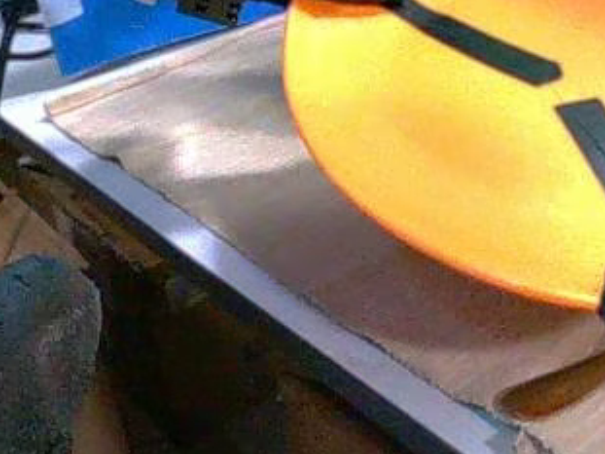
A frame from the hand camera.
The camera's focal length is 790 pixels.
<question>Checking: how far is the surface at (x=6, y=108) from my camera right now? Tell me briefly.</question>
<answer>About 0.50 m from the camera.</answer>
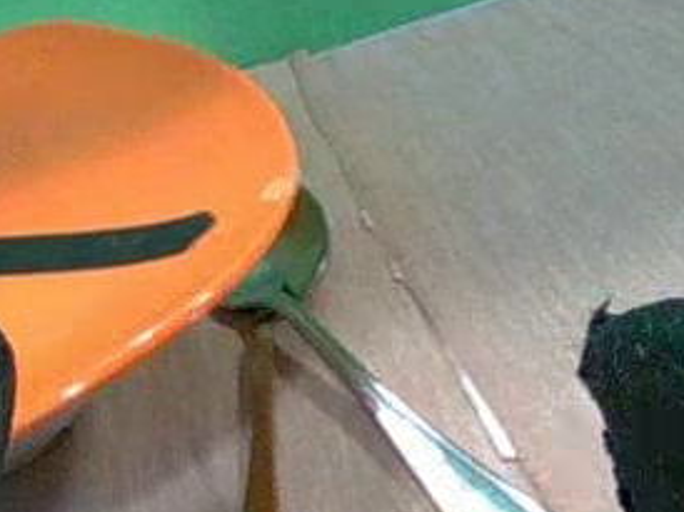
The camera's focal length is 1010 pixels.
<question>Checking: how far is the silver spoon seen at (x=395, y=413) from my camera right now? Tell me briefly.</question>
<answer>About 0.28 m from the camera.</answer>
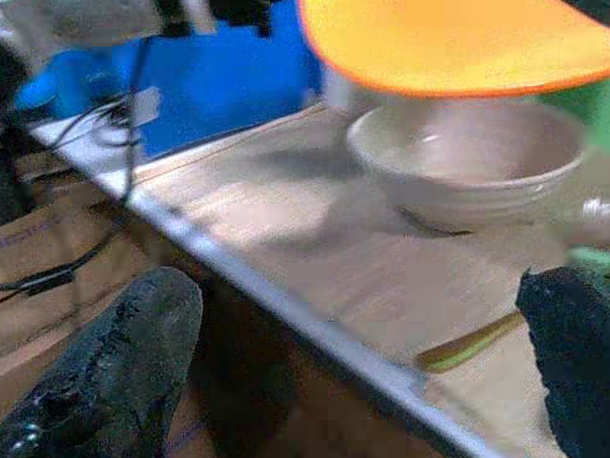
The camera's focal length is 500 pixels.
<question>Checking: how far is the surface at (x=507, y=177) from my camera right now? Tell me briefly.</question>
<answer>About 0.39 m from the camera.</answer>
